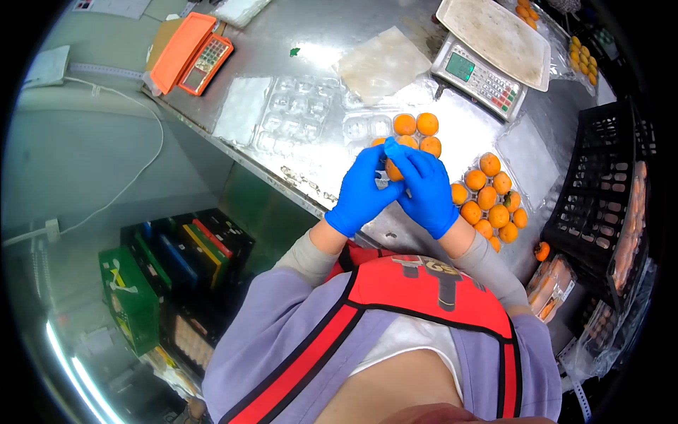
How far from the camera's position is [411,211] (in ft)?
1.056

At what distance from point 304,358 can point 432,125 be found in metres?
0.457

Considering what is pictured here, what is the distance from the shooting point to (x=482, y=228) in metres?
0.390

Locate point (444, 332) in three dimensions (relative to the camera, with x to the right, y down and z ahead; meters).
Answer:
(0.123, 0.133, 0.183)

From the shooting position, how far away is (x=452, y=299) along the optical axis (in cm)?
21.3

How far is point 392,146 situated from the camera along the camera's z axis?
0.944ft

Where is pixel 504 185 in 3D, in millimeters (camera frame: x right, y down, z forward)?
(383, -51, 364)

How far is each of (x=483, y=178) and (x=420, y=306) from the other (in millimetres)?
343

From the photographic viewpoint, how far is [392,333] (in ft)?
0.634

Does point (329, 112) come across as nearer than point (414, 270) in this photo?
No

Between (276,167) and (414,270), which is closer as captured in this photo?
(414,270)

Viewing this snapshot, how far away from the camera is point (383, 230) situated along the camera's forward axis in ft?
1.625

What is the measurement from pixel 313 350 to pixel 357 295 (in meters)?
0.080

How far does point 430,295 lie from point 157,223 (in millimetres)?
1400

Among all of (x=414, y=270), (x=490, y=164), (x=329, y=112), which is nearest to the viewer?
(x=414, y=270)

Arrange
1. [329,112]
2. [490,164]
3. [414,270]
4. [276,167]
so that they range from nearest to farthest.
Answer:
[414,270] < [490,164] < [329,112] < [276,167]

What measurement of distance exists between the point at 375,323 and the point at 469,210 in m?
0.345

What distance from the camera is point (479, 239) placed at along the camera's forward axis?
29.5cm

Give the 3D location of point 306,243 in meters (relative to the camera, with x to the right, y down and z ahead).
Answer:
(-0.038, 0.055, 0.345)

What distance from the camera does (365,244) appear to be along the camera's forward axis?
48.6 centimetres

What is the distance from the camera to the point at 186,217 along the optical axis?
123.0 centimetres

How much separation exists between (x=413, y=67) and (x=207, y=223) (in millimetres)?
1436
